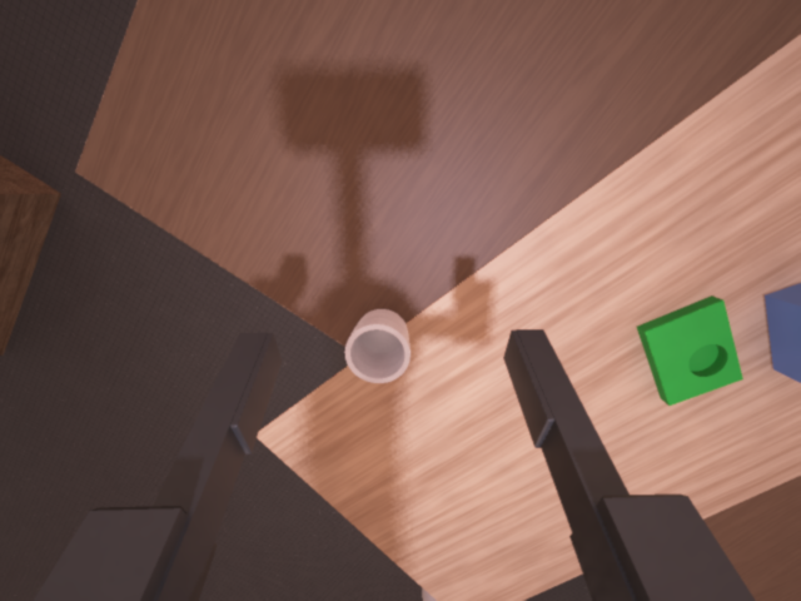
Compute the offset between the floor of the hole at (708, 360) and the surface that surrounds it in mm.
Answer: 8
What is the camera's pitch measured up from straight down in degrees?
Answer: 18
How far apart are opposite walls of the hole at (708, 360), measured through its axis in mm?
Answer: 27
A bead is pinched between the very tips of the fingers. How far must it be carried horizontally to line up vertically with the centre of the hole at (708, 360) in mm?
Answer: 235
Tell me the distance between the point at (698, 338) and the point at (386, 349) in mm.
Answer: 229
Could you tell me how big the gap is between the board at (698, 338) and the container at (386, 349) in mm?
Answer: 171
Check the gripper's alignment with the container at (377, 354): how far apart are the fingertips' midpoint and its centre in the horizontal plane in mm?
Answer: 49
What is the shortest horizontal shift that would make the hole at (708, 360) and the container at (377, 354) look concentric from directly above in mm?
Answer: 244
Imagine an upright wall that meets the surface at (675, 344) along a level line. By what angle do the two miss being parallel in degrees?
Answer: 90
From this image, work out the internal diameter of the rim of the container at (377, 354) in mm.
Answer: 37
